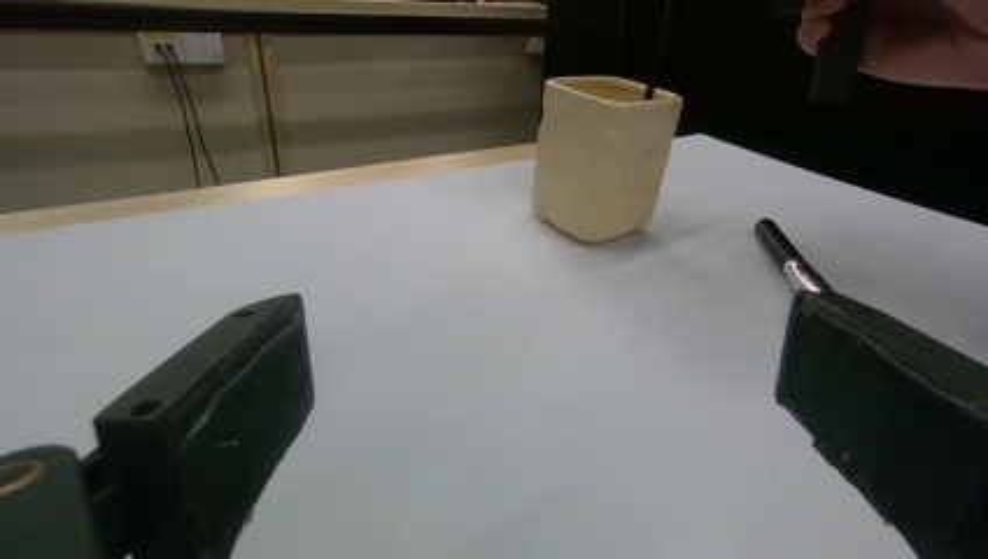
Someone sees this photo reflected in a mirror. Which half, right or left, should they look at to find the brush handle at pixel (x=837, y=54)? Left
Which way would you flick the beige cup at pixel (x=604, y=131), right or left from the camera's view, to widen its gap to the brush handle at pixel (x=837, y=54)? Left
